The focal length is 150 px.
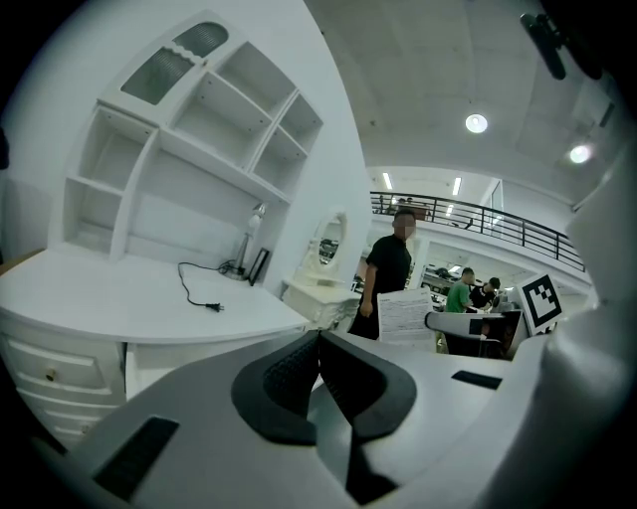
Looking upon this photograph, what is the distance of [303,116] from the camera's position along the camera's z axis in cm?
78.9

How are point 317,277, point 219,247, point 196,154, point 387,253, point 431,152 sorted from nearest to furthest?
point 196,154 → point 219,247 → point 387,253 → point 317,277 → point 431,152

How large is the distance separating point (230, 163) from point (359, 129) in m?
5.450

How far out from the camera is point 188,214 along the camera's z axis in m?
0.620

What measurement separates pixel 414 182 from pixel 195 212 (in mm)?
6431

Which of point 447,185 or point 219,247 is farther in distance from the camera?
point 447,185

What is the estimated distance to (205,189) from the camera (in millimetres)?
651

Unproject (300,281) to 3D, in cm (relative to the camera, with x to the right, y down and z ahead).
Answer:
(-15.5, 23.6, 131.8)

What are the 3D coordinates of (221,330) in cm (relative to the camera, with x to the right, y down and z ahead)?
(-25.2, 19.8, 33.1)

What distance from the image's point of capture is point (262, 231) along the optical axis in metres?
0.913

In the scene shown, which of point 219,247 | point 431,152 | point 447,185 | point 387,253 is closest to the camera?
point 219,247

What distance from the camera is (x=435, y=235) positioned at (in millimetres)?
3162

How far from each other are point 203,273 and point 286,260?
680mm

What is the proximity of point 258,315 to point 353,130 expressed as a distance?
2087 millimetres

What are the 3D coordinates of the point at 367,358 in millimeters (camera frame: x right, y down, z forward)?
(26, 53, 66)

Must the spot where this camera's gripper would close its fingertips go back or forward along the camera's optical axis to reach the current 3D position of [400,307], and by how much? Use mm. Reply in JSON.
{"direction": "forward", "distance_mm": 98}

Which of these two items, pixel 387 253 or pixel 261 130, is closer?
pixel 261 130

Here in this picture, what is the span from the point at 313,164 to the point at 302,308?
1.184m

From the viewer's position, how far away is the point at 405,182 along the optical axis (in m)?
4.948

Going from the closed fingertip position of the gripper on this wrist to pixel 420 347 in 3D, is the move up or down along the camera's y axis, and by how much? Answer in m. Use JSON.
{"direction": "down", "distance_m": 0.077}

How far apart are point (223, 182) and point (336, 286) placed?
1.518m

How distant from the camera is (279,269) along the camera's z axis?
120.8 centimetres

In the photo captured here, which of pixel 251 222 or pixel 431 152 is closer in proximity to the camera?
pixel 251 222

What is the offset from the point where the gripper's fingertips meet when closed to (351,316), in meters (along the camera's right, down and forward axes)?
(0.374, 0.632, 1.477)

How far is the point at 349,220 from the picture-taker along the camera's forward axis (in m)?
1.745

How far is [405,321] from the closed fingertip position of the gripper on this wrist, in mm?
157

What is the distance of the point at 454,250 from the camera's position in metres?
2.982
